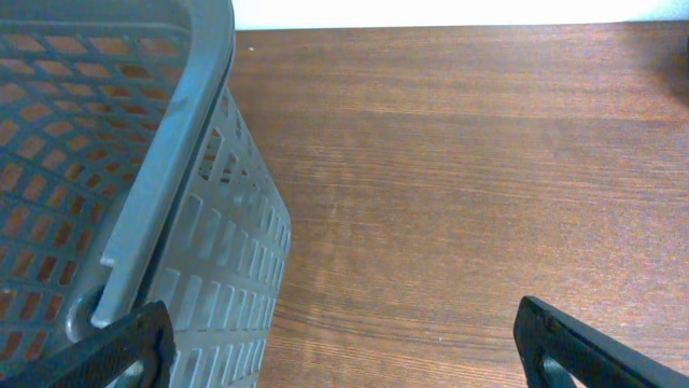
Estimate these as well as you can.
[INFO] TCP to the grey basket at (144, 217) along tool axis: 3.2 cm
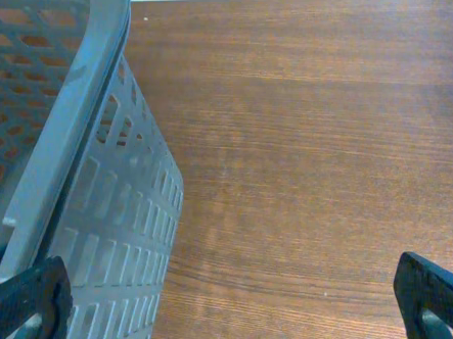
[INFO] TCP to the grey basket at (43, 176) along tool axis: 3.3 cm
